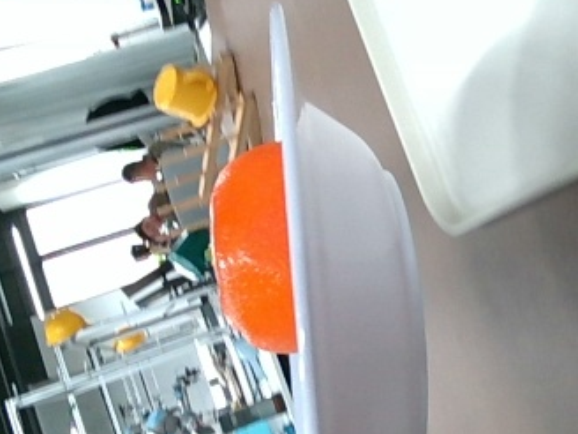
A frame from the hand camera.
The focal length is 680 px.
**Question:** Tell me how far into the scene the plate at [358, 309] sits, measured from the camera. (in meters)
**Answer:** About 0.168 meters.

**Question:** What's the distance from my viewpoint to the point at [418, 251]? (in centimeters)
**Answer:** About 50.5 centimeters.

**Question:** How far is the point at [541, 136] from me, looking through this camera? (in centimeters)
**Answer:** About 29.0 centimeters.

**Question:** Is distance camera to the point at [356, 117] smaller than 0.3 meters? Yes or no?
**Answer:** No.

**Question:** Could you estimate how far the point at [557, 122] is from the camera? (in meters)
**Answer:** About 0.275 meters.

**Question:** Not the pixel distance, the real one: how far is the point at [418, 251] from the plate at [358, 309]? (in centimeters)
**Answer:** About 34.7 centimeters.

